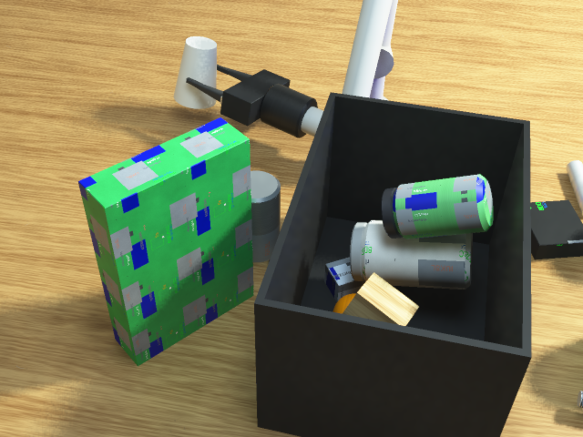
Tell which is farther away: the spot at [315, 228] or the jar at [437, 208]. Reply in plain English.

As for the spot at [315, 228] and the jar at [437, 208], the farther away is the spot at [315, 228].

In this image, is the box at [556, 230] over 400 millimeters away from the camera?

yes

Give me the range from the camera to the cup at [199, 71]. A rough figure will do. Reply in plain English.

The camera sees the cup at [199, 71] at a depth of 1210 millimeters.

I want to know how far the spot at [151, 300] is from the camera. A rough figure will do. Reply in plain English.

From the viewpoint of this photo, the spot at [151, 300] is 857 millimeters away.

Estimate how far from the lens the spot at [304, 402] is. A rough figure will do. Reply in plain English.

The z-distance from the camera to the spot at [304, 402] is 794 millimeters.

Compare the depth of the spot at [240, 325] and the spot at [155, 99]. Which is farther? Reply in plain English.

Of the spot at [240, 325] and the spot at [155, 99], the one farther from the camera is the spot at [155, 99].

